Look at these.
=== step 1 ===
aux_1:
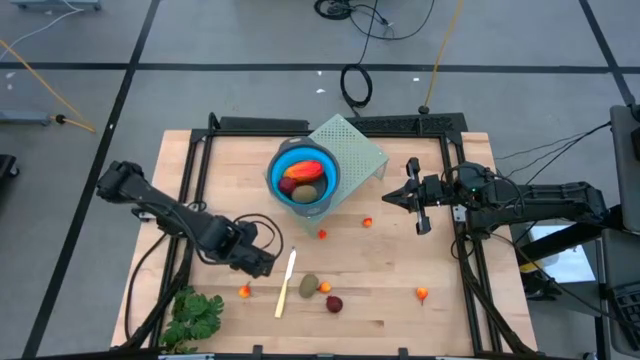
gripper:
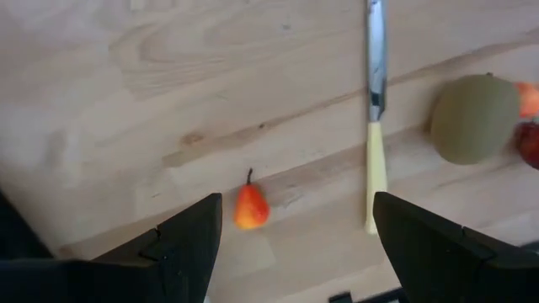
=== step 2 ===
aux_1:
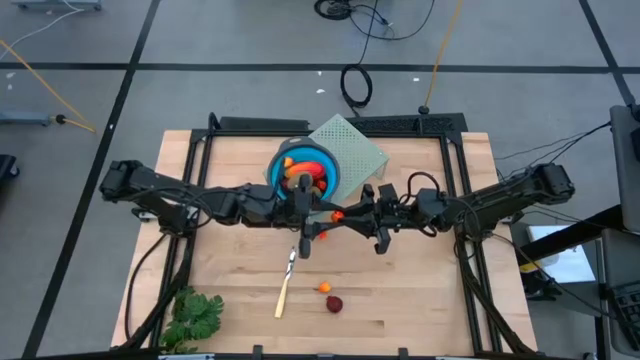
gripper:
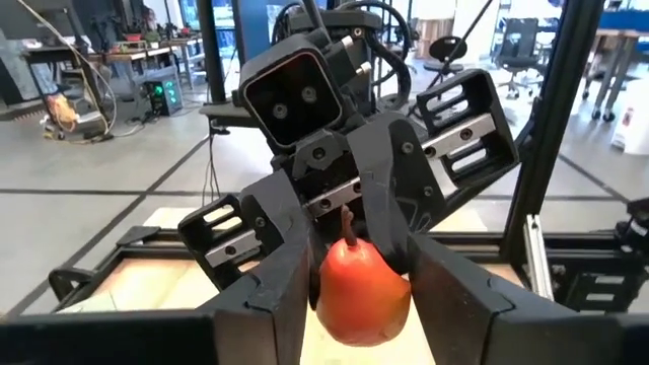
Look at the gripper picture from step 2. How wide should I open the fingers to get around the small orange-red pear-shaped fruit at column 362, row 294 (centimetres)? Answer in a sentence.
From the image, the width of the small orange-red pear-shaped fruit at column 362, row 294 is estimated at 3.2 centimetres.
